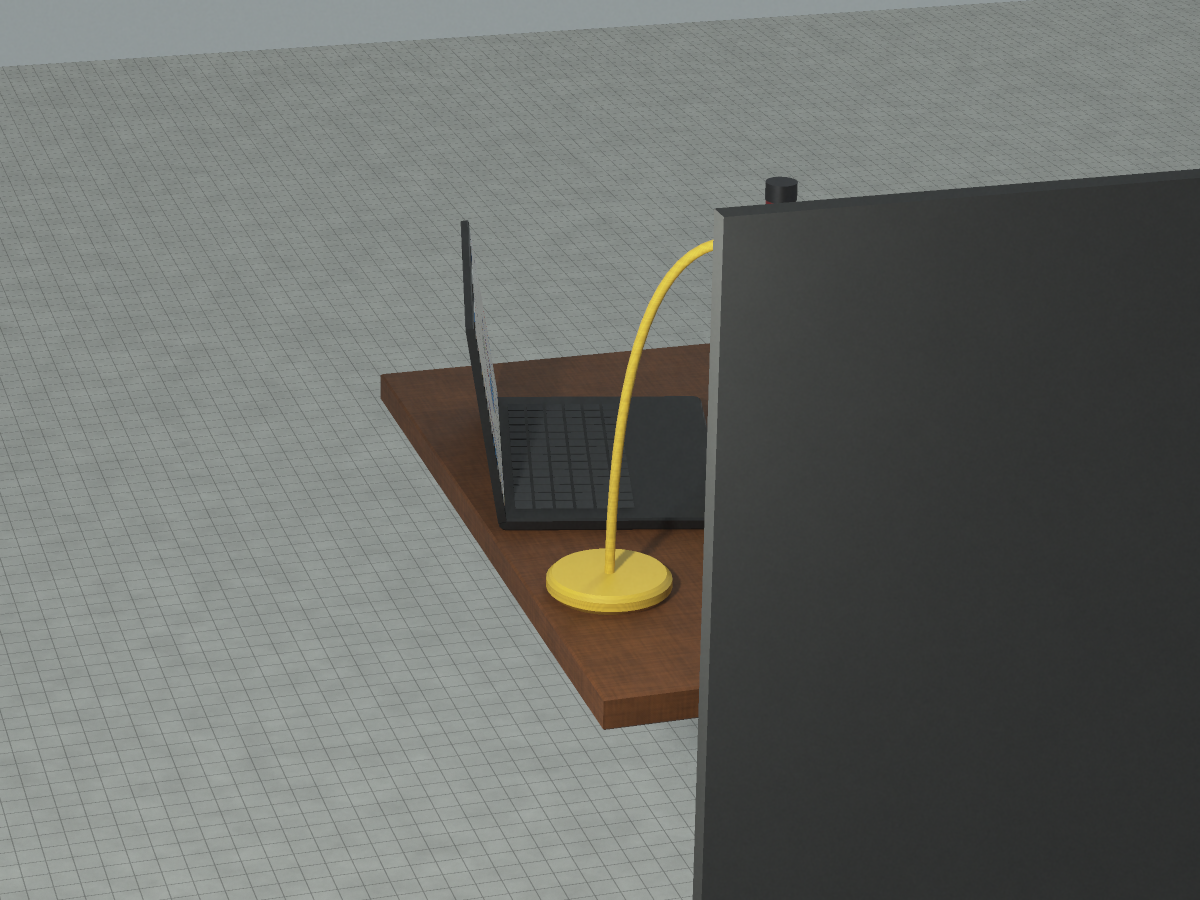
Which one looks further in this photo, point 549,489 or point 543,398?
point 543,398

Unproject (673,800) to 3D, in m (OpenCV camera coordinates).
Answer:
(0.093, 0.442, 4.064)

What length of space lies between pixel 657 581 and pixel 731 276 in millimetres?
645

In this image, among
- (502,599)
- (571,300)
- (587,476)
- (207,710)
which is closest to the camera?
(587,476)

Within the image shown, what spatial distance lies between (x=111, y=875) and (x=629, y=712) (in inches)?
54.05

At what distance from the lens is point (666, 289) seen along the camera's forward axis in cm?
271.8

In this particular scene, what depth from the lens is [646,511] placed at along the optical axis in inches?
117.86

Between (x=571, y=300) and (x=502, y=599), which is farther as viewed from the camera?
(x=571, y=300)

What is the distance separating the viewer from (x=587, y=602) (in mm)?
2806

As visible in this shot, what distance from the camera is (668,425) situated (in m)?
3.19

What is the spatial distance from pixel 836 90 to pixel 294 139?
1.23 metres

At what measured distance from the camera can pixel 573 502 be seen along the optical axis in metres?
3.01

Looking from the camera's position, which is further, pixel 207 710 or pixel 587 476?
pixel 207 710

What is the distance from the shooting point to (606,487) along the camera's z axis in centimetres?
304.2

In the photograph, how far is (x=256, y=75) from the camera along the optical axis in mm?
7127

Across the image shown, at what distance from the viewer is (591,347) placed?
5.57 m

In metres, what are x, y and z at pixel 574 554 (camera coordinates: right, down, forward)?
(-0.023, 0.094, 2.886)

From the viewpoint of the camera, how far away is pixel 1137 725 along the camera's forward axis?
8.151ft

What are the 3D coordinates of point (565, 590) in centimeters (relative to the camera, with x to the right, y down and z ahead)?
(-3.0, 12.3, 281.9)

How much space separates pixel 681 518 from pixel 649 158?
367.9 cm

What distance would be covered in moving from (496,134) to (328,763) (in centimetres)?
281.1

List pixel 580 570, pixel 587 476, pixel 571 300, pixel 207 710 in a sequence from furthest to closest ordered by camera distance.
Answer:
pixel 571 300 > pixel 207 710 > pixel 587 476 > pixel 580 570

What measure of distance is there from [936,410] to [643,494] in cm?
73.7
